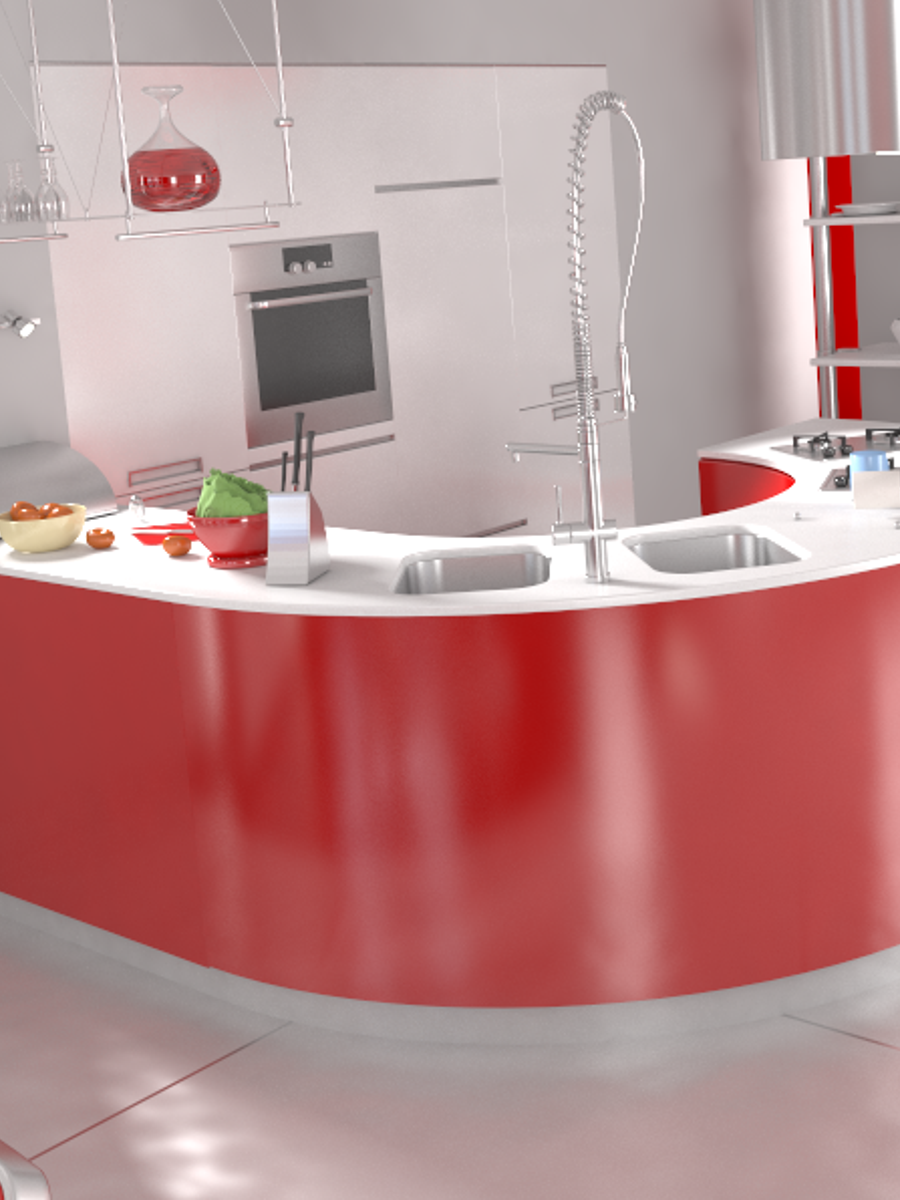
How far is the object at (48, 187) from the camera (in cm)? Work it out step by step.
Opposite edges: (50, 156), (49, 222)
Physical size ≈ 14.9 cm
Size in the image = √((50 - 49)² + (222 - 156)²) = 66 px
Focal length ≈ 1790 px
Distance from the camera = focal length · physical size / size in the image = 1790 · 14.9 / 66 = 404.1 cm
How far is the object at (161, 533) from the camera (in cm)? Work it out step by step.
Opposite edges: (133, 536), (194, 530)
Physical size ≈ 14.5 cm
Size in the image = √((194 - 133)² + (536 - 530)²) = 61 px
Distance from the camera = focal length · physical size / size in the image = 1790 · 14.5 / 61 = 425.5 cm
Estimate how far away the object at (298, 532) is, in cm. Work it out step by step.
Opposite edges: (297, 491), (297, 585)
Physical size ≈ 18.8 cm
Size in the image = 585 - 491 = 94 px
Distance from the camera = focal length · physical size / size in the image = 1790 · 18.8 / 94 = 358.0 cm
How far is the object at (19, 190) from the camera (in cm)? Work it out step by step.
Opposite edges: (15, 162), (23, 222)
Physical size ≈ 14.0 cm
Size in the image = √((23 - 15)² + (222 - 162)²) = 61 px
Distance from the camera = focal length · physical size / size in the image = 1790 · 14.0 / 61 = 410.8 cm
